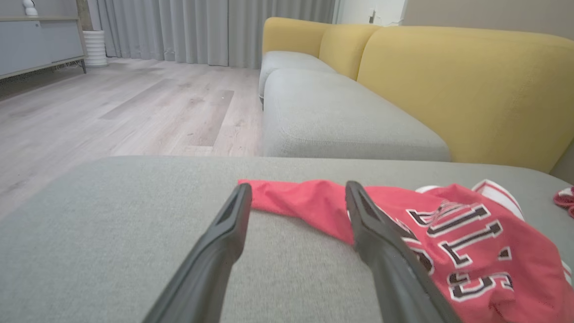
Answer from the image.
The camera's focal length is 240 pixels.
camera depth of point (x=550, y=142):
0.64 metres
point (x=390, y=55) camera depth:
1.24 metres
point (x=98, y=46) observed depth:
2.69 metres
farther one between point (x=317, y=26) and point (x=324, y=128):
point (x=317, y=26)
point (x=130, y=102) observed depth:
1.80 metres
